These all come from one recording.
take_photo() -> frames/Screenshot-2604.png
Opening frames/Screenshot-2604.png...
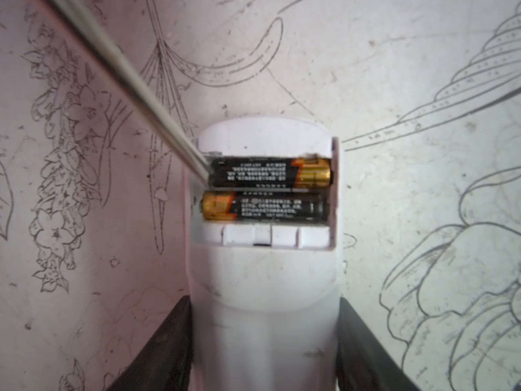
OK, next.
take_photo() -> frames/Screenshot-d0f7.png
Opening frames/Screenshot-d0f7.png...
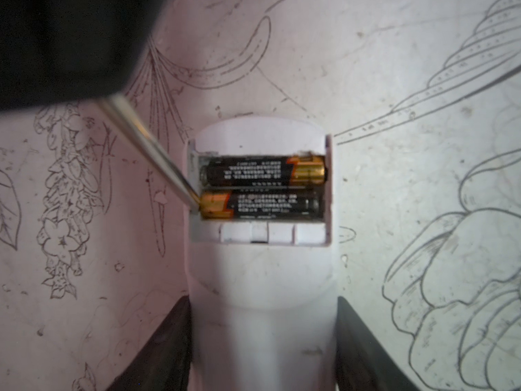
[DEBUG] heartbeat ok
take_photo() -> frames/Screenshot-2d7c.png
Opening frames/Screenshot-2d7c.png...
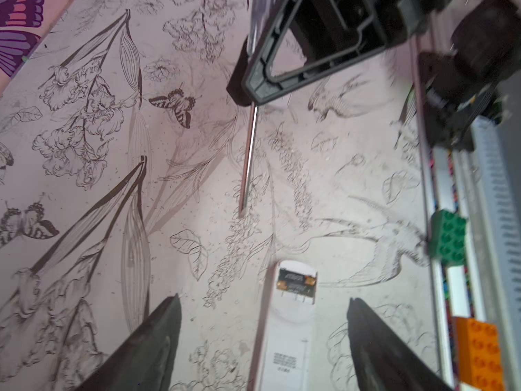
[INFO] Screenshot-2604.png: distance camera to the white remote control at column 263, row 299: 8.1 centimetres.
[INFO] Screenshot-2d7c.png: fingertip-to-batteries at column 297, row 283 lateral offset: Right by 4.5 centimetres.
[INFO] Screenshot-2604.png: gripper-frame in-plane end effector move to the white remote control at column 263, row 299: Right by 0.1 centimetres and up by 1.6 centimetres.
